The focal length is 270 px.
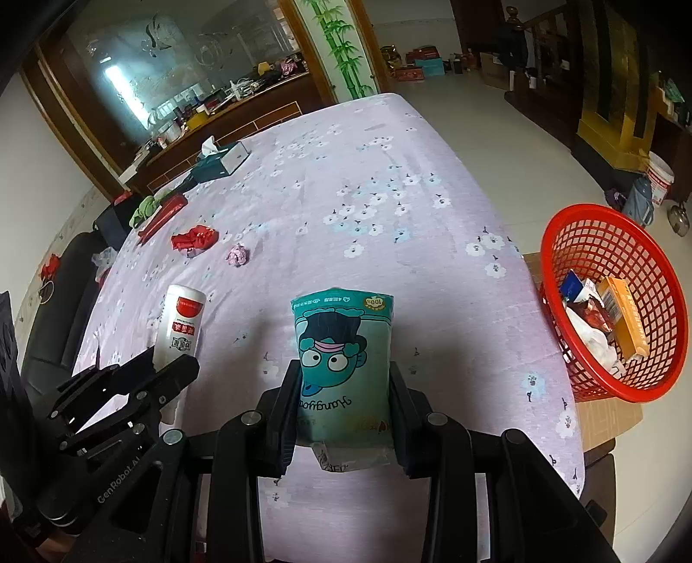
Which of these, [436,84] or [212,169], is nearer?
[212,169]

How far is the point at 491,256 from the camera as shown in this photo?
0.22m

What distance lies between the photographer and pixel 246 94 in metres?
0.83

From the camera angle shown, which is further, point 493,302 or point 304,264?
point 304,264

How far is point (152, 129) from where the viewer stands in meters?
0.97

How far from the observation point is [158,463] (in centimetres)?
5.2

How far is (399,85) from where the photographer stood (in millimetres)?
2735

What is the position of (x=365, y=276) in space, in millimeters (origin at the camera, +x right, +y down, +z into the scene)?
(24, -21, 258)

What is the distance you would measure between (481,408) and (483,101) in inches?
122.75

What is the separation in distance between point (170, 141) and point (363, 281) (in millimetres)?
1369

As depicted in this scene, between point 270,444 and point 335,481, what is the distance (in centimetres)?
13.1

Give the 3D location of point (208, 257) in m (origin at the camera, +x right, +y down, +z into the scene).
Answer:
(-0.209, -0.065, 0.379)

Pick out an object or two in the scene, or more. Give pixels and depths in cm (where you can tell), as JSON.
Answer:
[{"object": "basket", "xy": [614, 303]}, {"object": "teal pack", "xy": [345, 354], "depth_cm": 10.4}]

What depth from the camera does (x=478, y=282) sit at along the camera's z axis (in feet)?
0.68

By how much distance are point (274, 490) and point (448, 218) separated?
30.5cm

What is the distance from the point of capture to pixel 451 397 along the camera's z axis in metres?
0.17

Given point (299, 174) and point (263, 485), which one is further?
point (299, 174)

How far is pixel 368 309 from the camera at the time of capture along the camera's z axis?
0.391 ft
